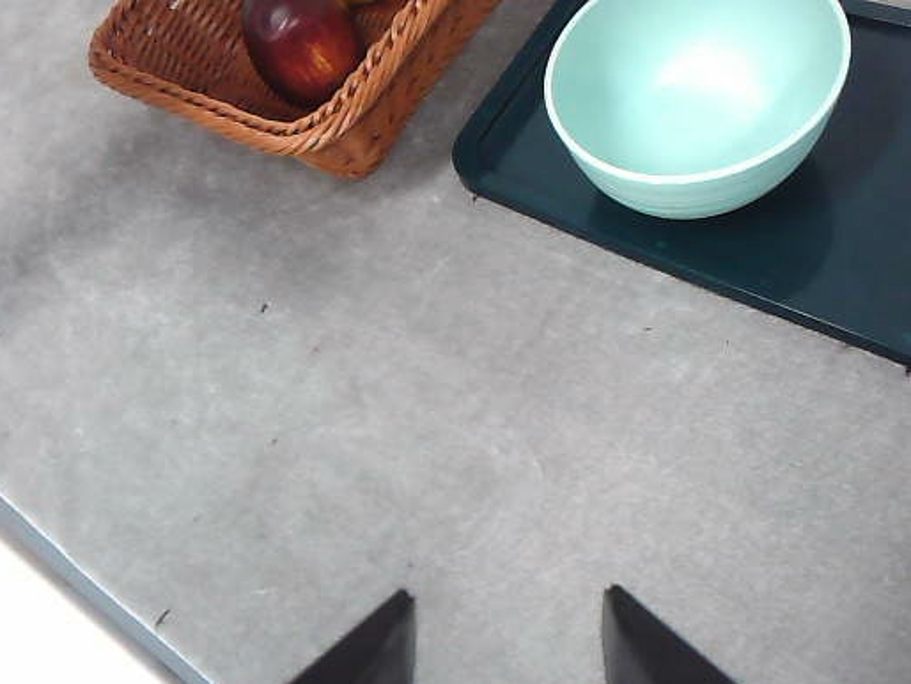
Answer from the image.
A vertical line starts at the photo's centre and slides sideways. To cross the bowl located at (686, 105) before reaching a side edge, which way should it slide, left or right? right
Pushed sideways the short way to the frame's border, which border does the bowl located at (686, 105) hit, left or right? right
